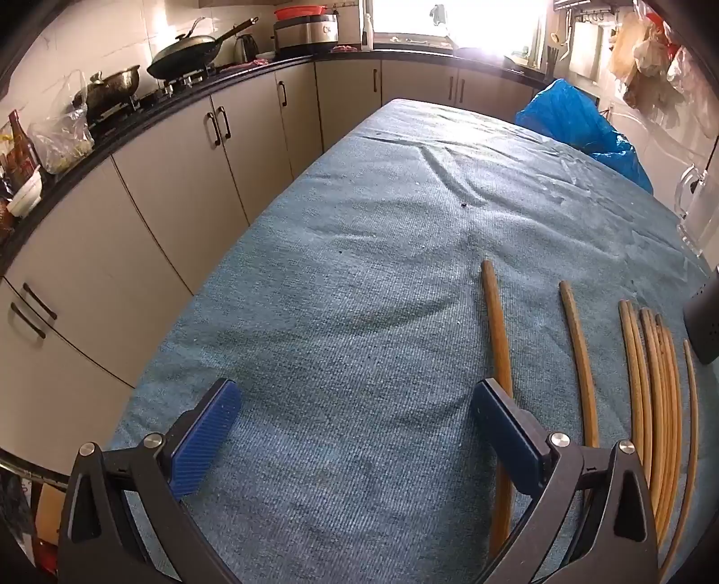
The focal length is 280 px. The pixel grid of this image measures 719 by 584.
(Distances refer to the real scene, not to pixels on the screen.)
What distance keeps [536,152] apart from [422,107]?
0.19 metres

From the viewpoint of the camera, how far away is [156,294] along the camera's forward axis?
690 millimetres

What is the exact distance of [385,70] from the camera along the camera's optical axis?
38.95 inches

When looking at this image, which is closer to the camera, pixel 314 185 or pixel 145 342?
pixel 314 185

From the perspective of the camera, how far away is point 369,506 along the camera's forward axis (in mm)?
79

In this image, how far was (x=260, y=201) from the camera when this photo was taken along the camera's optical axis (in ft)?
3.59

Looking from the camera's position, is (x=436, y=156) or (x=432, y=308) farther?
(x=436, y=156)

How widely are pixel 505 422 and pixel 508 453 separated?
0.038 ft

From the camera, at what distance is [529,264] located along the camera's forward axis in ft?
0.48

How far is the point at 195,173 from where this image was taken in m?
0.70

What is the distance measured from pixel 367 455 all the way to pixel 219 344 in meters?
0.08

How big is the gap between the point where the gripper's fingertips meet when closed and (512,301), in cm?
9.0

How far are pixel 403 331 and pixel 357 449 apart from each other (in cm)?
5.5

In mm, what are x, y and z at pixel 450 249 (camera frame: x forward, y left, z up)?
(154, -55, 30)

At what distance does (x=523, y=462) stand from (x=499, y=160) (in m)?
0.28

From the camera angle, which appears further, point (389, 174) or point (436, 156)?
point (436, 156)

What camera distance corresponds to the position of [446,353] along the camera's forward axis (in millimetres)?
116

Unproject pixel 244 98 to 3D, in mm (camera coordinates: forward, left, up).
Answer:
(752, 416, 743)

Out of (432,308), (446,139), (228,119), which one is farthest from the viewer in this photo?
(228,119)

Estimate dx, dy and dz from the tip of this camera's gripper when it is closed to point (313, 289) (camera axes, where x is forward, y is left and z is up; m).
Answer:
(0.006, 0.022, 0.040)

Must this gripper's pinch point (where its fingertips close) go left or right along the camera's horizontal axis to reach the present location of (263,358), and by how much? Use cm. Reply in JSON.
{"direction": "left", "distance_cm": 4.1}

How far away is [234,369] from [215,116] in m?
0.95

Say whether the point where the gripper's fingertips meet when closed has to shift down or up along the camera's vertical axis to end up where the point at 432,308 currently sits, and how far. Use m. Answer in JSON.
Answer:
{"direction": "up", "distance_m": 0.031}

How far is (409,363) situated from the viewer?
113 mm

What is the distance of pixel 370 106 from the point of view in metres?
1.18

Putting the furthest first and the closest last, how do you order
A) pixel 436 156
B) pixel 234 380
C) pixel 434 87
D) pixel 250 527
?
pixel 434 87 → pixel 436 156 → pixel 234 380 → pixel 250 527

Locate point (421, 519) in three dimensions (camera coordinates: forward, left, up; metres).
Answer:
(0.075, -0.023, -0.079)
